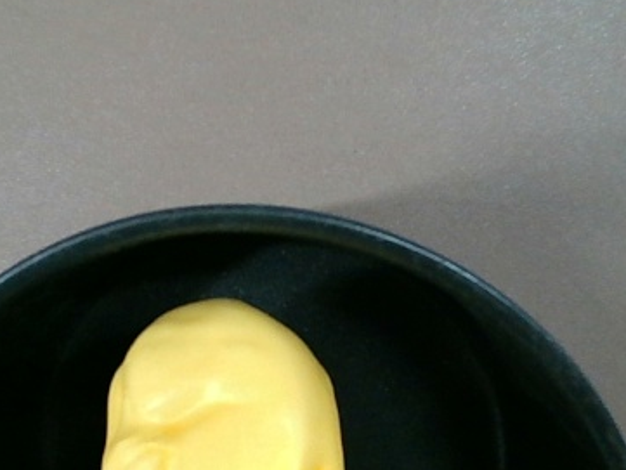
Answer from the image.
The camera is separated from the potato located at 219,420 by 11.5 cm.
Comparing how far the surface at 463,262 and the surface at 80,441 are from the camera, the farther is the surface at 463,262.
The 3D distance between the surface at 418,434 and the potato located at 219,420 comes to 9.5 cm.
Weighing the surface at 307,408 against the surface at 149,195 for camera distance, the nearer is the surface at 307,408.
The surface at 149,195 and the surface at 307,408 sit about 11.5 cm from each other.
